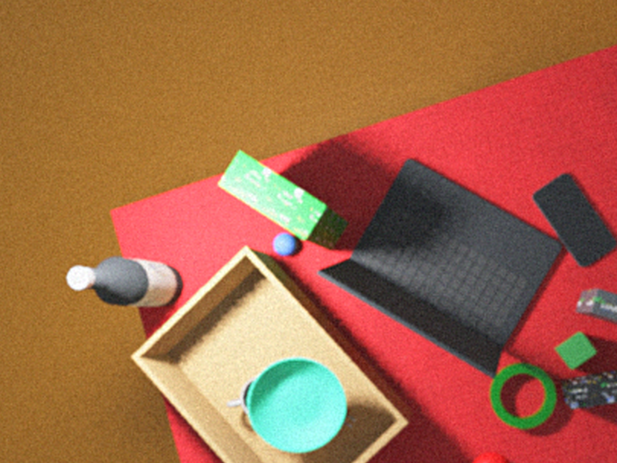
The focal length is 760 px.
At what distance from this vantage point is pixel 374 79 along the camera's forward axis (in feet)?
7.234

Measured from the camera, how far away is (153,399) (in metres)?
2.244

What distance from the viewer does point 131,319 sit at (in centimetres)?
228.2

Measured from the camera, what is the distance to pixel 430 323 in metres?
1.161

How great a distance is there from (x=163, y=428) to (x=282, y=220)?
1297mm

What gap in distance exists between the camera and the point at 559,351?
1.196 metres

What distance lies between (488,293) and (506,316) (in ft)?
0.161

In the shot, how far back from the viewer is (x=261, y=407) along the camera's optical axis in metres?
1.218

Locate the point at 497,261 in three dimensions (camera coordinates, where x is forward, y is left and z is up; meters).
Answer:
(1.262, -0.317, -0.049)

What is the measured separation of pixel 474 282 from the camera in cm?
126.5

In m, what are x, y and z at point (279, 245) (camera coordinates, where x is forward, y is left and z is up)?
(1.315, 0.049, -0.025)

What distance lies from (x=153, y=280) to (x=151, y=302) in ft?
0.168

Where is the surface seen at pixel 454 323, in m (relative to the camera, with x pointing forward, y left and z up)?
(1.238, -0.241, -0.152)

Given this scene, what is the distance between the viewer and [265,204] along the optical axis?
1.146 m

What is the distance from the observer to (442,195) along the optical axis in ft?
4.241
